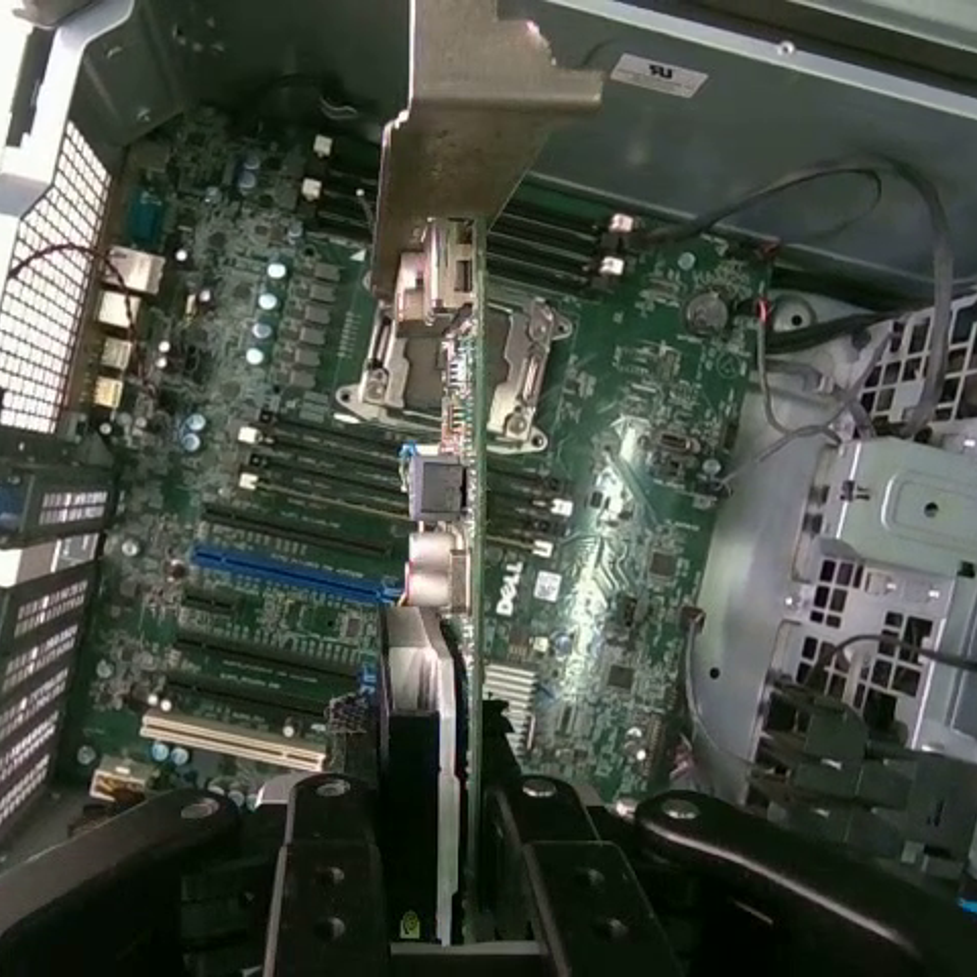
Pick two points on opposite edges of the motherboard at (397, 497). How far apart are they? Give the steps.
Real size ≈ 29.1 cm
Endpoints: (108, 445), (705, 553)
Size in the image = √((705 − 108)² + (553 − 445)²) = 607 px
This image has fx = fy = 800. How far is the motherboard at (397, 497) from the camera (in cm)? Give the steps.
Depth = focal length × real size ÷ size in the image = 800 × 29.1 ÷ 607 = 38.4 cm
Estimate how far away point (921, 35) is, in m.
0.236
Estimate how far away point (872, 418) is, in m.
0.388
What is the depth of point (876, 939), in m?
0.079
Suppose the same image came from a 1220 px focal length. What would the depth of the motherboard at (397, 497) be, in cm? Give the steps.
Depth = focal length × real size ÷ size in the image = 1220 × 29.1 ÷ 607 = 58.5 cm
